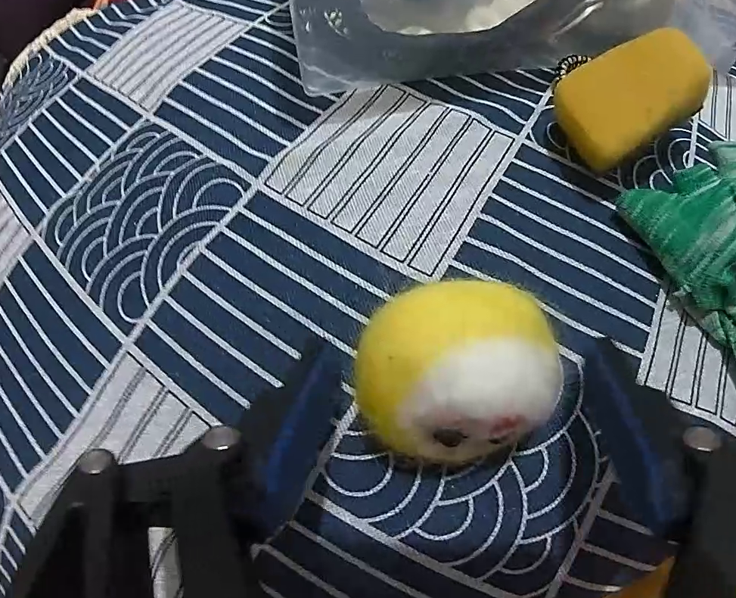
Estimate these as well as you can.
Operator: For this image, determine the depth of the blue patterned tablecloth located at (175, 209). Answer in inches. Format: JSON
Robot: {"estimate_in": 6}
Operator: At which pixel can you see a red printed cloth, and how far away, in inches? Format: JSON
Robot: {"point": null, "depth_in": null}
Operator: Point to any cloth, then give the depth in inches. Format: JSON
Robot: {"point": [728, 224], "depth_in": 5}
Operator: Where in the image can you see the yellow sponge? Format: JSON
Robot: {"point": [633, 95]}
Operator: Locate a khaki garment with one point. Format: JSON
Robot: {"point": null}
